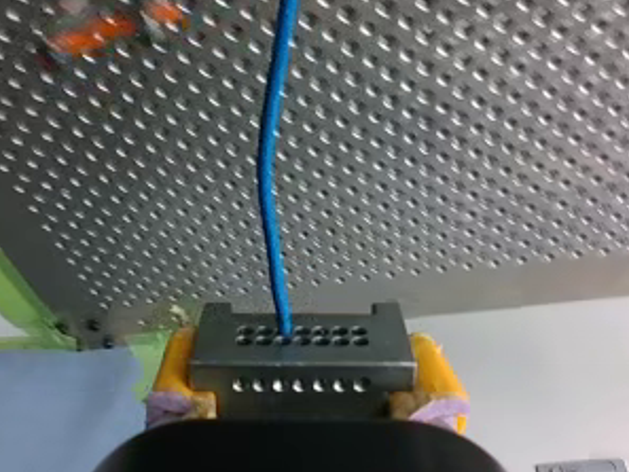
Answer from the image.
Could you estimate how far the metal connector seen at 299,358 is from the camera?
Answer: I'd estimate 0.125 m.
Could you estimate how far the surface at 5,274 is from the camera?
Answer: I'd estimate 0.494 m.
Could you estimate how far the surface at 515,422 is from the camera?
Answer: I'd estimate 0.915 m.
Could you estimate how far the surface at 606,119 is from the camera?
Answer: I'd estimate 0.388 m.
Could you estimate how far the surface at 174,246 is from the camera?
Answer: I'd estimate 0.471 m.
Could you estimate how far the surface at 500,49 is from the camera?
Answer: I'd estimate 0.355 m.
